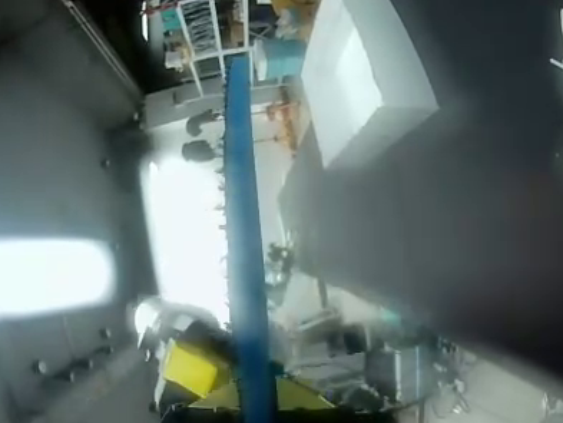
- Using depth, how far is the surface at (47,273) from the surface at (79,278)?
A) 61 cm
B) 34 cm
- A
- Looking at this photo, is the surface at (47,273) farther from the camera than the surface at (456,400)?
A) Yes
B) No
- A
- camera to the surface at (131,32) distance pls
A) 79 cm
B) 229 cm
C) 134 cm
D) 390 cm
- D
- Estimate how far from the lens the surface at (79,278) is.
A) 598 cm
B) 324 cm
- B
- Say the depth of the surface at (17,240).
A) 371 cm
B) 138 cm
C) 226 cm
- C
- which one closer to camera, the surface at (7,284) or the surface at (199,157)?
A) the surface at (7,284)
B) the surface at (199,157)
- A
